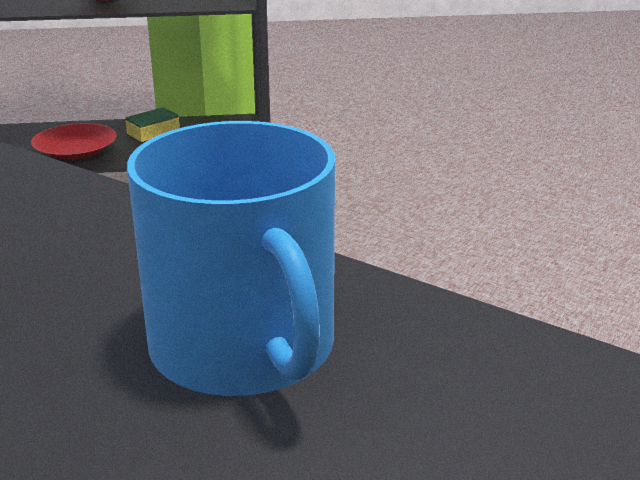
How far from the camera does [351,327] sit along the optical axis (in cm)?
43.1

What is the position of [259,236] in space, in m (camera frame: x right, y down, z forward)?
(-0.024, -0.001, 0.349)

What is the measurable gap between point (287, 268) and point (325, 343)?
0.081 metres

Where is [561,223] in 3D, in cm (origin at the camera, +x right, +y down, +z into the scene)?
(54.2, -3.7, 196.9)

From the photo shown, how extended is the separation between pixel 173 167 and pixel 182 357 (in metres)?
0.090

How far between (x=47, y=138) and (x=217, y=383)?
1.365 m

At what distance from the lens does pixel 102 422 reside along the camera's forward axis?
14.54 inches

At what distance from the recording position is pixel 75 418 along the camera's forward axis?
372 mm

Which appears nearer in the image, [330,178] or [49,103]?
[330,178]

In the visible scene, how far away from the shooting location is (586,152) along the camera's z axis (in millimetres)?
2324

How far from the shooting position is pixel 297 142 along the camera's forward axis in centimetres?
40.9

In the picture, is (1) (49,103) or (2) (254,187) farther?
(1) (49,103)

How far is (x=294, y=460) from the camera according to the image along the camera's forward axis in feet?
1.146

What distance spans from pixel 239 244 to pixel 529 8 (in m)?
3.493

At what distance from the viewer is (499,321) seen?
43.5 centimetres

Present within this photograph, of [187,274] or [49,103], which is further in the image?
[49,103]

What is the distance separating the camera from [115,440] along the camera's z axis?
36.0 centimetres

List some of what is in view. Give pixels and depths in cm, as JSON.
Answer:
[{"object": "mug", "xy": [230, 252], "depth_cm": 35.0}]
